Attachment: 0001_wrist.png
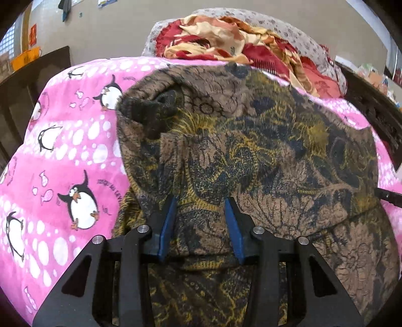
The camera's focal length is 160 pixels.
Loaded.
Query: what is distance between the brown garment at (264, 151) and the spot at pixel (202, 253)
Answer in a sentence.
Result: It's about 10.8 centimeters.
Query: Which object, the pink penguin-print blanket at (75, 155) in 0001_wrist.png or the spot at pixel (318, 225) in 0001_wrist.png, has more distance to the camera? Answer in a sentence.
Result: I think the pink penguin-print blanket at (75, 155) in 0001_wrist.png.
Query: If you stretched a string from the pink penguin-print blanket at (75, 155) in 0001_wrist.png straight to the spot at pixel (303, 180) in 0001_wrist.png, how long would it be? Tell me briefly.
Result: About 24.1 centimeters, straight-line.
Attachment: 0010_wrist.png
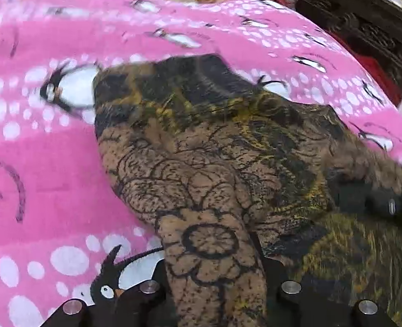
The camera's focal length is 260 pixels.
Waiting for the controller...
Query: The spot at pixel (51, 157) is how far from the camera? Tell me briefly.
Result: About 13.0 centimeters from the camera.
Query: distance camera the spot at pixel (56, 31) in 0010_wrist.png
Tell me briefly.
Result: Estimated at 17.7 centimeters.
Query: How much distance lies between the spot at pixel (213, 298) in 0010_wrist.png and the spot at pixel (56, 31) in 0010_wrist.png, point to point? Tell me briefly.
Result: Around 23.2 centimeters.
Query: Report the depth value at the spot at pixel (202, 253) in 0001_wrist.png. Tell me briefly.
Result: Depth: 9.4 centimeters.
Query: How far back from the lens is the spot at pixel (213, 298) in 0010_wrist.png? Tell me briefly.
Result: Around 7.1 centimeters.
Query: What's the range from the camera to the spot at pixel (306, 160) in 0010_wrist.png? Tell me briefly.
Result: Somewhere near 15.8 centimeters.
